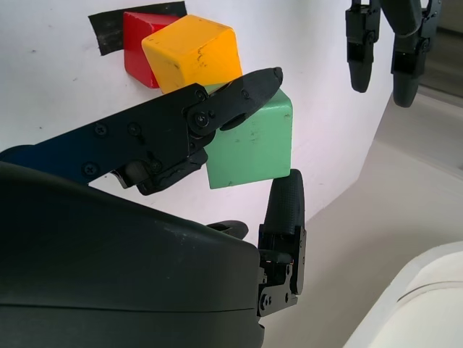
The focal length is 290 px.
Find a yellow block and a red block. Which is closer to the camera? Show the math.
Yellow block: at (195, 50), depth ~ 16.4 cm
Red block: at (140, 25), depth ~ 20.4 cm
Comparison: 16.4 < 20.4
Closer: yellow block
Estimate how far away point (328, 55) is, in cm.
44.3
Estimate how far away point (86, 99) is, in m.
0.234
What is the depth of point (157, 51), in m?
0.171
